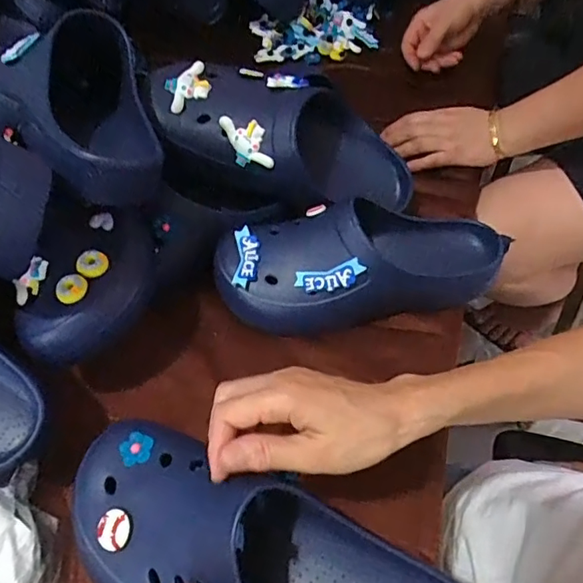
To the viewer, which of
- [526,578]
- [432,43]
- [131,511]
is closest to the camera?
[131,511]

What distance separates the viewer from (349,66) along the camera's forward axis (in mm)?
802

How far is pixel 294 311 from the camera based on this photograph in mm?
494

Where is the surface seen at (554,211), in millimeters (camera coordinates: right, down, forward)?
(325, -99, 652)

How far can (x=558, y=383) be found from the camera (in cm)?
35.9

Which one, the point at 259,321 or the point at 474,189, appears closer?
the point at 259,321

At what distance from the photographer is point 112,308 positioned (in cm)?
46.0

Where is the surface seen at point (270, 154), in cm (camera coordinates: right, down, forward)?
(-2.0, -13.0, 50.1)

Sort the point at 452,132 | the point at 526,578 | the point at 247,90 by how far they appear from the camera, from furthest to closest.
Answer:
1. the point at 452,132
2. the point at 247,90
3. the point at 526,578

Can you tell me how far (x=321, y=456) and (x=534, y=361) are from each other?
0.165 m

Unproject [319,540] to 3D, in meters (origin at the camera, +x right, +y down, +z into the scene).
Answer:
(0.020, 0.178, 0.376)

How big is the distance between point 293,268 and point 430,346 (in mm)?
153

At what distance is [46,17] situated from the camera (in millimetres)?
762

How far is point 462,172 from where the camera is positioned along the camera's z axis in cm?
65.3

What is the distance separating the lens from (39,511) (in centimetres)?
42.2

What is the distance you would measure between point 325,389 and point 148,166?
0.737 ft

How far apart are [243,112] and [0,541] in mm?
404

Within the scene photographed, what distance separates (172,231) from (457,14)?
59.8 cm

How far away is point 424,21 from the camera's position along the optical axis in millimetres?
759

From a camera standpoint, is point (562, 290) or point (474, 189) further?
point (562, 290)

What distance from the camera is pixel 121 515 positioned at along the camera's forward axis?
0.363 metres

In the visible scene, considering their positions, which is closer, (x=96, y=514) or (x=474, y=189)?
(x=96, y=514)

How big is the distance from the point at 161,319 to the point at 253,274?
0.127 metres
